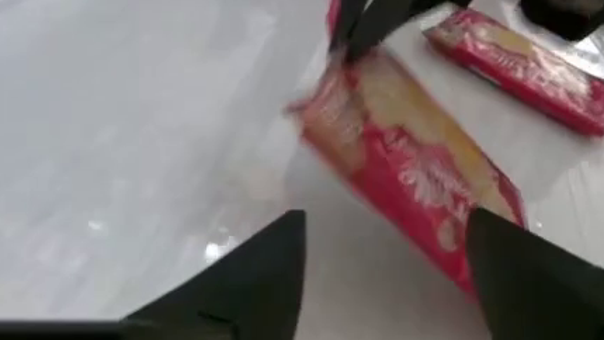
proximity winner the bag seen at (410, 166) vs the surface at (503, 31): The bag seen at (410, 166).
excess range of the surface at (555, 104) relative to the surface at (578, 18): 6.1in.
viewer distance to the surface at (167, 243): 8.1in.
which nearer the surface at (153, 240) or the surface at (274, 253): The surface at (274, 253).
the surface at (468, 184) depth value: 6.7in.
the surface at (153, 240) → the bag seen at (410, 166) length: 4.6in.
